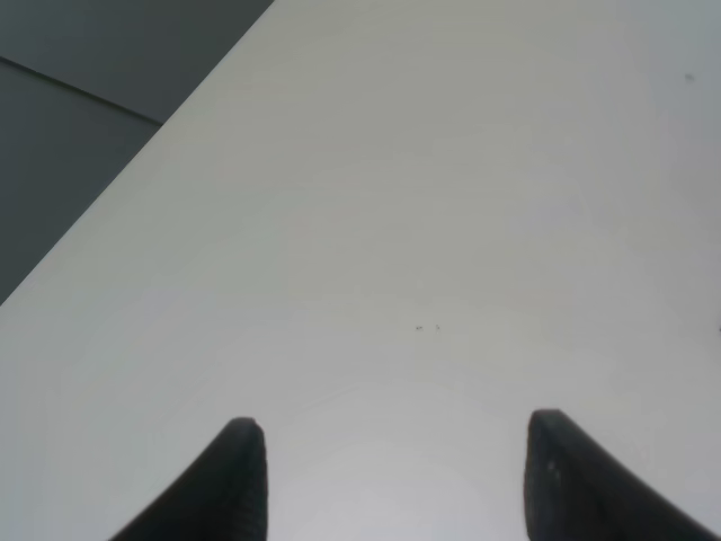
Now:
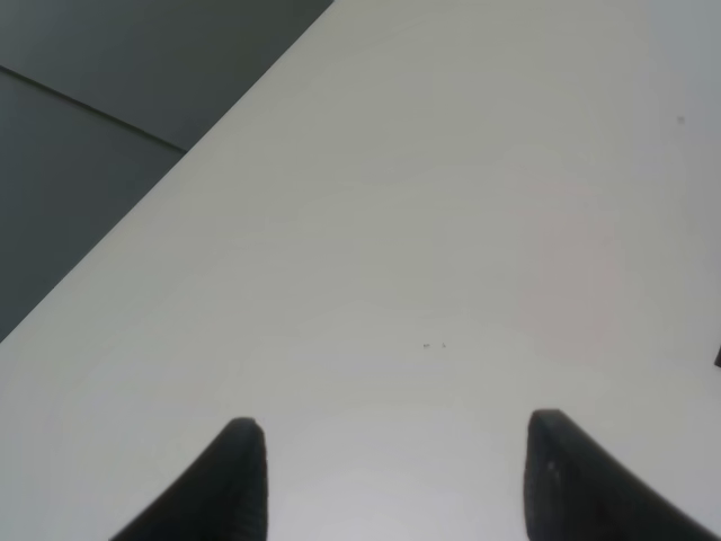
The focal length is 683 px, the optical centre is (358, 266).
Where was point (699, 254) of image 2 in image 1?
[710, 223]
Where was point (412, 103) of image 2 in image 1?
[398, 67]
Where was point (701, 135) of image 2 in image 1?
[711, 94]
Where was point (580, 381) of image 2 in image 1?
[584, 363]
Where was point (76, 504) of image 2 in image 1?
[58, 501]
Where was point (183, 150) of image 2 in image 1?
[159, 122]
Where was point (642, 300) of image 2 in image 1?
[649, 274]
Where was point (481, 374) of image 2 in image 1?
[478, 358]
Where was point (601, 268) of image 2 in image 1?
[604, 241]
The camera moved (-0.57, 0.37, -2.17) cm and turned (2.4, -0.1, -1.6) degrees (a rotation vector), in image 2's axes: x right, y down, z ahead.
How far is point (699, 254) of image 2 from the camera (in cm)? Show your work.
In image 1: (710, 223)
Lens distortion: small
With the camera's turn undone = (710, 223) rotated by (-2.4, 0.1, 1.6) degrees = (712, 261)
Disparity in x = 712 - 699 = 13 px
Pixels from centre = 712 - 358 = 354 px
Depth = (focal length * move right - pixels from centre * move ahead) / disparity = (683 * (-0.57) - 354 * (-2.17)) / 13 = (-389.31 - (-768.18)) / 13 = 378.87 / 13 = 29.1 cm
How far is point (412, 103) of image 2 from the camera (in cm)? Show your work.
In image 1: (398, 67)
Lens distortion: small
With the camera's turn undone = (398, 67) rotated by (-2.4, 0.1, 1.6) degrees = (404, 99)
Disparity in x = 404 - 412 = -8 px, too small to triangulate
Estimated depth ~ 34.8 cm
